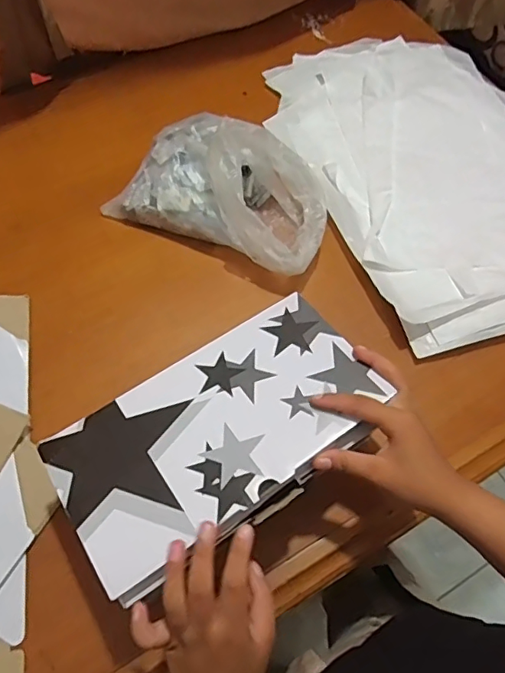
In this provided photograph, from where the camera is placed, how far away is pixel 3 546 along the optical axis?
1.619ft

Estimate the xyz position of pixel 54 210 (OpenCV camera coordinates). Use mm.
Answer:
(-260, -165, 688)

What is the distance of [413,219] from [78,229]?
432 millimetres

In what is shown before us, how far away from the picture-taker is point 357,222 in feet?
2.20

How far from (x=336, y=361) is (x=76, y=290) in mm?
334

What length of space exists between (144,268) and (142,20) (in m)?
0.42

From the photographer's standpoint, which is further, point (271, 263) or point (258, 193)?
point (258, 193)

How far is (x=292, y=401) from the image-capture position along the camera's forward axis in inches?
18.07

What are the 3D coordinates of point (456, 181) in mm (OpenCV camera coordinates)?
(276, -210, 708)

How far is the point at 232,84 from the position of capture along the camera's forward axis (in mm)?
811

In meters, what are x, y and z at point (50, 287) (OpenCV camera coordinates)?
(-0.243, -0.059, 0.628)

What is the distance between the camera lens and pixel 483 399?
0.59 m

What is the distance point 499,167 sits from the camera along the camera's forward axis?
2.354 feet

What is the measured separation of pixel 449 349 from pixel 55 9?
67.1cm

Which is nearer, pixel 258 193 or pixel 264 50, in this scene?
pixel 258 193

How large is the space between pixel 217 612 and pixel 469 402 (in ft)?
1.20

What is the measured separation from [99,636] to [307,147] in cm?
62.3

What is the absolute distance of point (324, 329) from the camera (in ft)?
1.64

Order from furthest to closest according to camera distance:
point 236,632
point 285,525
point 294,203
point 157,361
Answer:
1. point 294,203
2. point 157,361
3. point 285,525
4. point 236,632

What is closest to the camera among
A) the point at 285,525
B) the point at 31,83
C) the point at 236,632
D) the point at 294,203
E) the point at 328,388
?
the point at 236,632

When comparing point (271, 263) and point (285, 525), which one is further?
point (271, 263)

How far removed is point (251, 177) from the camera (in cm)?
67.9

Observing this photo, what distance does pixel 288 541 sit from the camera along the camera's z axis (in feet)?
1.69
